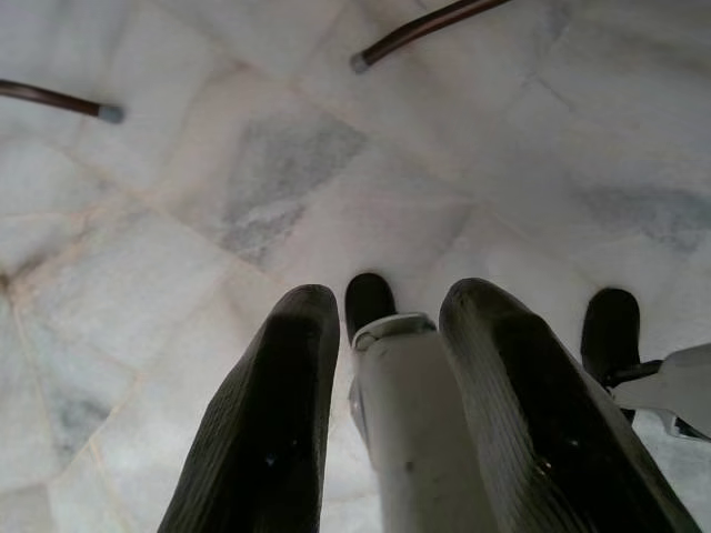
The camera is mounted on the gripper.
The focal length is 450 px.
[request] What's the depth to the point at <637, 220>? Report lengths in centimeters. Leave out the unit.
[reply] 62.8
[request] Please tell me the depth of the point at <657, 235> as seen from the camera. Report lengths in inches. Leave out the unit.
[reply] 24.6
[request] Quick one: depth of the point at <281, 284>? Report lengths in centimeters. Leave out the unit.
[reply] 65.1
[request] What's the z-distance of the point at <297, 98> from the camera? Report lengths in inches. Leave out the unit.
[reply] 25.9
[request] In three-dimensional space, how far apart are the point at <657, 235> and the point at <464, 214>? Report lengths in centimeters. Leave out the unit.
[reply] 26.8
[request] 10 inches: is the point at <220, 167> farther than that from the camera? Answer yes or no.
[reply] yes
